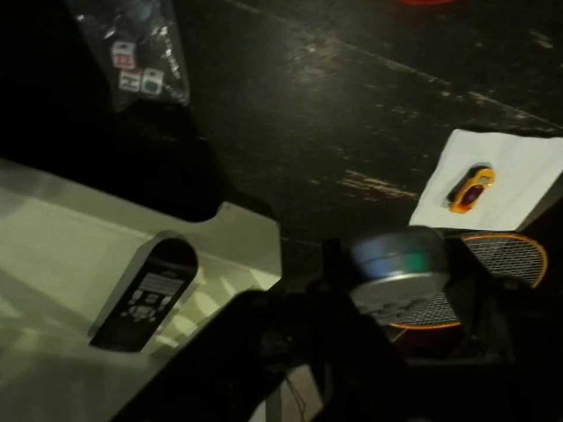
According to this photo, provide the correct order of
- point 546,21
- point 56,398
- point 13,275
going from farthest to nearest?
point 56,398 → point 13,275 → point 546,21

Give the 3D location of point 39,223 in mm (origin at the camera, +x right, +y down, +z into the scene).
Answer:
(-219, 11, 411)

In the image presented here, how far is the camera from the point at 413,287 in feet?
0.488

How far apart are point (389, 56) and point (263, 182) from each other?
0.200m

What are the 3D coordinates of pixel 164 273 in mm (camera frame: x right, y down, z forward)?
(-114, 62, 432)

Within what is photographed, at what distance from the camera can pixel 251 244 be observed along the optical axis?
1.674 ft

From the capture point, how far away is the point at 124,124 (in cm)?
44.1

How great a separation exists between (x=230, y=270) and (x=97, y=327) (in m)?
0.200

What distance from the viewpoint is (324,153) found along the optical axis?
0.475m

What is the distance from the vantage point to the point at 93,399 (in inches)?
22.26

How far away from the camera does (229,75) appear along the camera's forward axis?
402mm

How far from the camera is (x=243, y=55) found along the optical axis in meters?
0.387

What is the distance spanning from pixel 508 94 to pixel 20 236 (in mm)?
495

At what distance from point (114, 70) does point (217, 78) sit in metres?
0.089

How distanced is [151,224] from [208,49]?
0.590 ft

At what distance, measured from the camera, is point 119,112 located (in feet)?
1.410

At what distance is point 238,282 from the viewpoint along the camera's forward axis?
1.661ft

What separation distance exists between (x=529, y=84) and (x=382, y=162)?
167 mm

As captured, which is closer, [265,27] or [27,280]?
[265,27]

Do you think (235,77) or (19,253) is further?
(19,253)

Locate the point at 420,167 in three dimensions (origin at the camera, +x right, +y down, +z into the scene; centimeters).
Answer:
(16.4, -5.2, 49.5)

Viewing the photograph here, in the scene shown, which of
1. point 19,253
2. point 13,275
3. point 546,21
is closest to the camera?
point 546,21

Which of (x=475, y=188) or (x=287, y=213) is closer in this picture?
(x=475, y=188)
